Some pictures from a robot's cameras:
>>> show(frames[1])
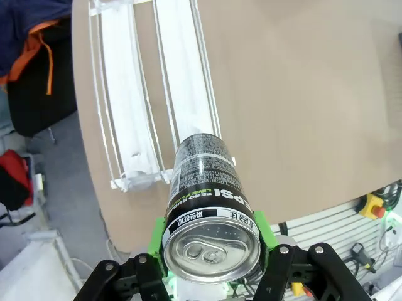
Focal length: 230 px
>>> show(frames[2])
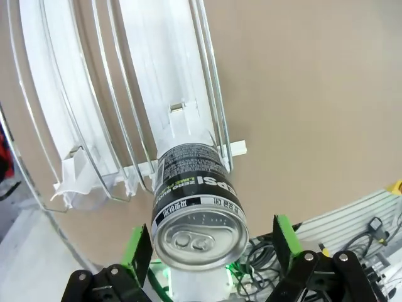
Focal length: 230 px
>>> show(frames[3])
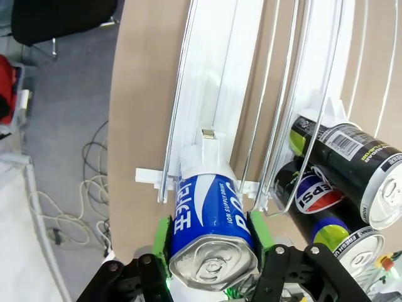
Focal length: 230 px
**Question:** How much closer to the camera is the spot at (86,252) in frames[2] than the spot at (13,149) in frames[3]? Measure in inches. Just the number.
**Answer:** 31.2

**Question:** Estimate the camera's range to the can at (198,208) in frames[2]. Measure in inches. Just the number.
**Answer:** 4.4

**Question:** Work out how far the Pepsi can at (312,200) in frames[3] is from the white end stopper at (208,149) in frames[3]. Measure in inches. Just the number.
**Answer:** 4.0

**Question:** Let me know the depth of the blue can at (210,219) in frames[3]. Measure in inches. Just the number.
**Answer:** 4.7

